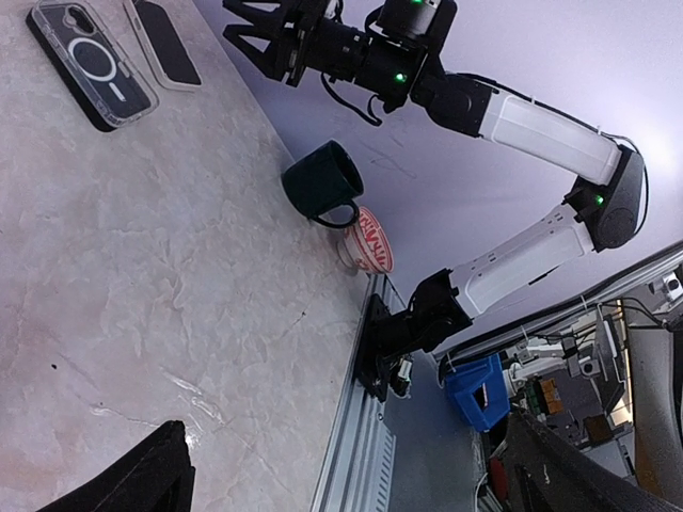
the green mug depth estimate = 19.6 in
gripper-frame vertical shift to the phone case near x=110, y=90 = Up: 4.0 in
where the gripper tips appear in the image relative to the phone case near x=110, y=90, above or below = Below
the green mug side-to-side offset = Left: 0.9 in
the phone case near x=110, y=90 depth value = 10.2 in
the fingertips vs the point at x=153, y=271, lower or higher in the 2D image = Lower
